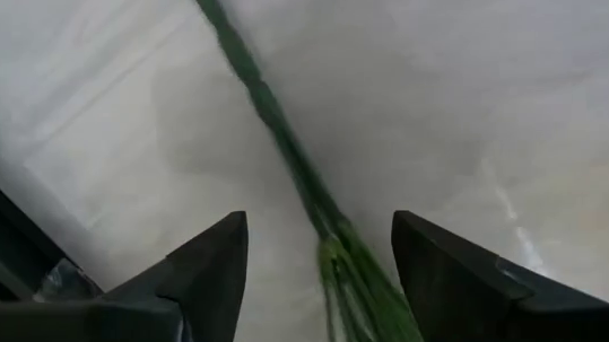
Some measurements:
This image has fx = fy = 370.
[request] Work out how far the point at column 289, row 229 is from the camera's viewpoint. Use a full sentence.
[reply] The camera depth at the point at column 289, row 229 is 13.1 cm.
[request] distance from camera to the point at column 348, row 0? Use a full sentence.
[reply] Looking through the camera, the point at column 348, row 0 is about 10.5 cm away.
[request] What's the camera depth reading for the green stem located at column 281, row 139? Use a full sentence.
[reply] The distance between the lens and the green stem located at column 281, row 139 is 12.0 cm.
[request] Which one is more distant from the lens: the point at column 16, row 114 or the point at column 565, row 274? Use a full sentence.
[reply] In this photo, of the point at column 16, row 114 and the point at column 565, row 274, the more distant one is the point at column 565, row 274.
